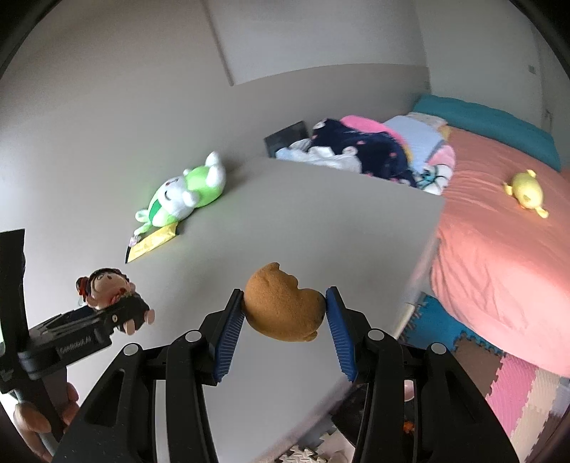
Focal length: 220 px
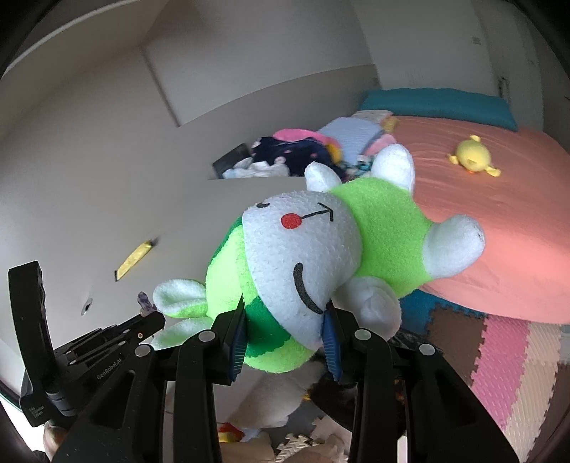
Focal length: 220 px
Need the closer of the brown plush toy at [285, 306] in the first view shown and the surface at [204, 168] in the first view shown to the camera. The brown plush toy at [285, 306] in the first view shown.
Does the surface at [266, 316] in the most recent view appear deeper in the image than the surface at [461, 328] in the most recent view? Nope.
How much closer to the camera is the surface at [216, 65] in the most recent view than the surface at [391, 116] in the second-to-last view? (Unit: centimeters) 45.4 centimeters.
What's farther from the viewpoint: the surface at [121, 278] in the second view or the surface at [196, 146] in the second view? The surface at [196, 146] in the second view.
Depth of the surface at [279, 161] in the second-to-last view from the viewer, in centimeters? 49.9 centimeters.
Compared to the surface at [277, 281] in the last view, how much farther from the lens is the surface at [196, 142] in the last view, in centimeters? 53.4 centimeters.
